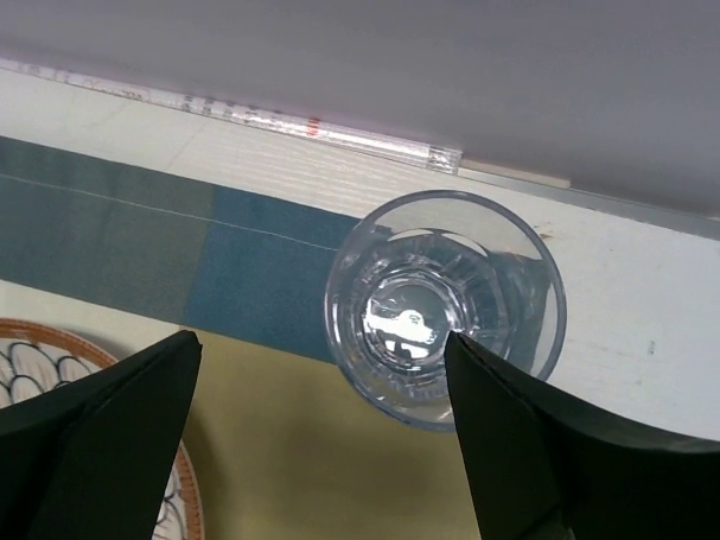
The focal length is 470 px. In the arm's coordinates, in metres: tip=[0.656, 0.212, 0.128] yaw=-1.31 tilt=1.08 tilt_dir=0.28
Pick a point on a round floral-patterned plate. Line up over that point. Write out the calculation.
Round floral-patterned plate: at (14, 361)
Where the gripper would land: (335, 359)
Error right in the picture ≈ -0.158 m
Error up in the picture ≈ -0.004 m
Picture right, in the arm's axes = (cos(yaw), sin(yaw)) = (cos(-1.31), sin(-1.31)) = (0.258, -0.966)
Picture up, in the arm's axes = (-sin(yaw), cos(yaw)) = (0.966, 0.258)
Move = error right · picture right + error up · picture up = -0.158 · (0.258, -0.966) + (-0.004) · (0.966, 0.258) = (-0.045, 0.152) m
New position = tip + move = (0.656, 0.212) + (-0.045, 0.152) = (0.611, 0.364) m
Length of the move = √((-0.045)² + 0.152²) = 0.159 m
Lined up already (within 0.02 m)? 0.159 ≥ 0.02, so no
